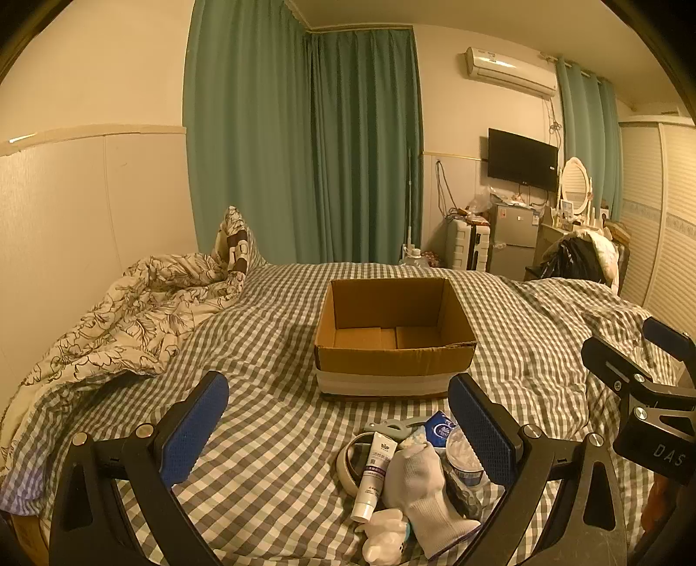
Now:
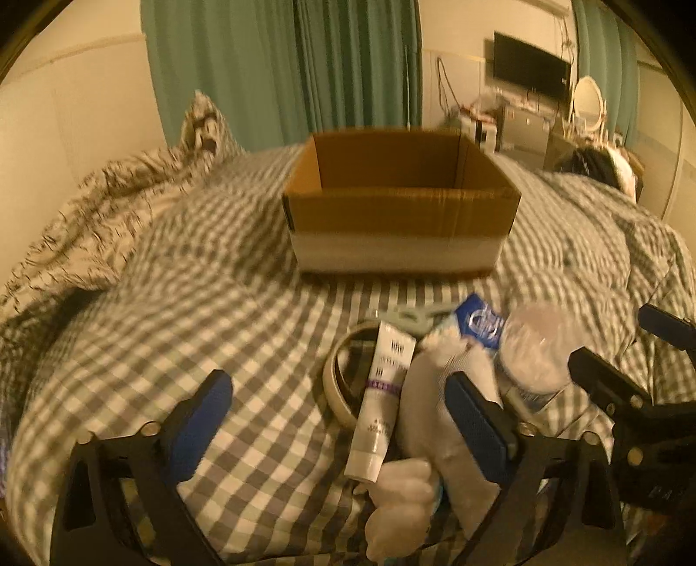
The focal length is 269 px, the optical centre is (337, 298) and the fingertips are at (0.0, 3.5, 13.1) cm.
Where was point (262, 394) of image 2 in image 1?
[300, 472]
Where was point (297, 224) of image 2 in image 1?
[322, 366]
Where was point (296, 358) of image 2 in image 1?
[319, 452]
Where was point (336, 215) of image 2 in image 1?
[350, 363]
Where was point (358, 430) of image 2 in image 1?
[359, 492]
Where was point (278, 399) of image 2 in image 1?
[309, 475]
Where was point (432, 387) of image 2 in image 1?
[402, 470]
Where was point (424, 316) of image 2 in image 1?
[405, 426]
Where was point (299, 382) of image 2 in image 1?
[321, 466]
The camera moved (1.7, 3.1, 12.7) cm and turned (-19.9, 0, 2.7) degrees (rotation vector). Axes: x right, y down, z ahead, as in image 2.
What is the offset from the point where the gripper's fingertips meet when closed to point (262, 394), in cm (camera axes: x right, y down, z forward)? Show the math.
Match in image 1: (300, 472)
Lens distortion: noticeable, but triangulation still works here
With the camera's turn undone = (300, 472) rotated by (19.9, 0, -2.7) degrees = (310, 361)
Disparity in x = 310 − 262 = 48 px
Pixels from centre = 310 − 337 = -27 px
Depth = (focal length × move right − pixels from centre × move ahead) ÷ disparity = (269 × 1.7 − (-27) × 12.7) ÷ 48 = (457.3 − (-342.9)) ÷ 48 = 800.2 ÷ 48 = 16.7 cm
Right of the camera ≈ -5.1 cm
Down from the camera ≈ 6.5 cm
Offset = (right, down, depth) − fingertips = (-5.1, 6.5, 16.7) − (0.0, 3.5, 13.1) = (-5.1, 3.0, 3.6) cm
Between the fingers? no
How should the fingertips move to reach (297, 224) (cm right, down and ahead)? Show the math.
Match in image 1: (322, 366)
Lens distortion: too large to triangulate
Depth ≈ 23.0 cm
Right of the camera ≈ -3.6 cm
Down from the camera ≈ -6.5 cm
Offset = (right, down, depth) − fingertips = (-3.6, -6.5, 23.0) − (0.0, 3.5, 13.1) = (-3.6, -10.0, 9.9) cm
Between the fingers? no
